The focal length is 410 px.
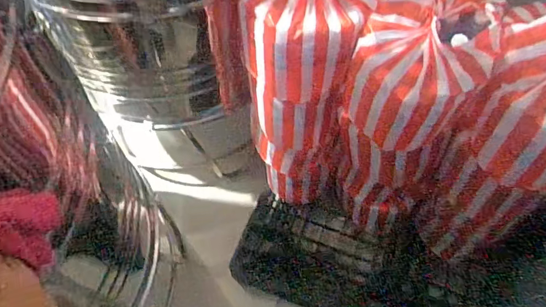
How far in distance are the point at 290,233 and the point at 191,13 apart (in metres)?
0.812

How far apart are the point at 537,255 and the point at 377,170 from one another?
0.401 metres

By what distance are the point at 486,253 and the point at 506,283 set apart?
84 millimetres

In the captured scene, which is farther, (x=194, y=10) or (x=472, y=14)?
(x=194, y=10)

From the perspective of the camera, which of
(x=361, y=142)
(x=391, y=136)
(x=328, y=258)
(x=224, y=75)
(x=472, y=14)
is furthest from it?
(x=328, y=258)

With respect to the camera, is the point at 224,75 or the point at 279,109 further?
the point at 224,75

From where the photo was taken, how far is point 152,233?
1.065 meters

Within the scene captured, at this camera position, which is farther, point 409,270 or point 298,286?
point 298,286

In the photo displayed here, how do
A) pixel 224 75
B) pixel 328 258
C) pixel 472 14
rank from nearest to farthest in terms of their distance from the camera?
pixel 472 14, pixel 224 75, pixel 328 258

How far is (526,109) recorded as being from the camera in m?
0.742

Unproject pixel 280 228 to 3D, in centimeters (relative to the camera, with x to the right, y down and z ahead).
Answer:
(3.0, 26.8, 148.6)

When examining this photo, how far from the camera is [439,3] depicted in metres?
0.778

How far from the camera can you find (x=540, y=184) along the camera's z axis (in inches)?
30.75

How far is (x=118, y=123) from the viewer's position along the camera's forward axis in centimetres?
163.1

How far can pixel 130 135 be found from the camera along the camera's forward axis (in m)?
1.663

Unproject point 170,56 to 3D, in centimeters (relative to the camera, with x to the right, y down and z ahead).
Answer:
(-29.2, -28.0, 118.4)

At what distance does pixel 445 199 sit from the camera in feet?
3.520

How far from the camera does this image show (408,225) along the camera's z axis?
3.995 feet

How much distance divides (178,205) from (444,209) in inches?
41.69

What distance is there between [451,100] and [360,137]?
27.5 cm

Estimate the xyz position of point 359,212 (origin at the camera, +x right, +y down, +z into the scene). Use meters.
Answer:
(0.279, 0.191, 1.314)

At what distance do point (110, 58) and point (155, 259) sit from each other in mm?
546

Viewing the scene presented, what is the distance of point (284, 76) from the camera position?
0.898 metres
